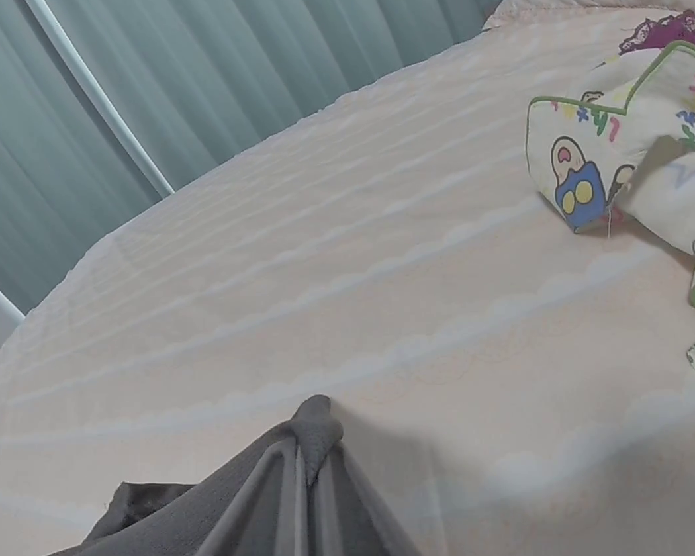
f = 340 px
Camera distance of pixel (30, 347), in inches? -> It's roughly 20.7 inches from the lens.
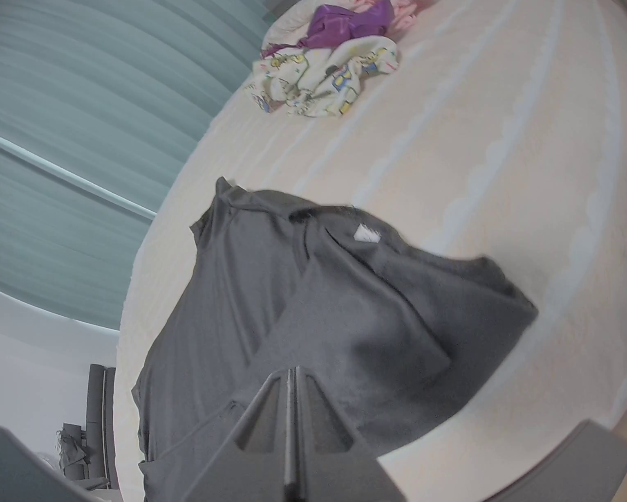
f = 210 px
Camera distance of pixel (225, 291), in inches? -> It's roughly 9.6 inches from the lens.
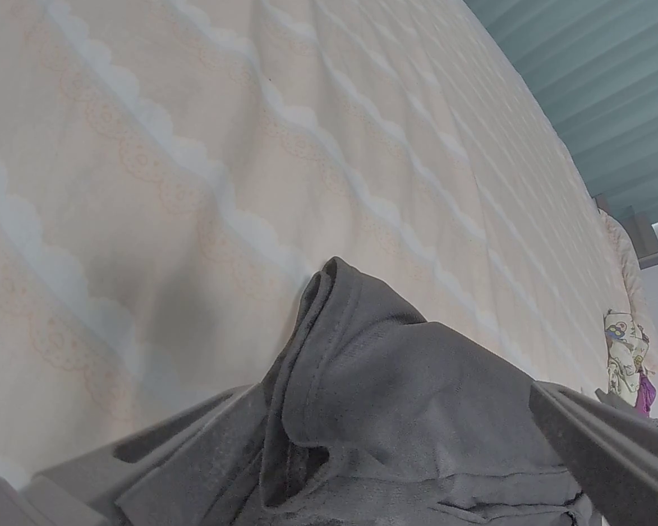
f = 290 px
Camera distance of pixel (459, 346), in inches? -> It's roughly 7.1 inches from the lens.
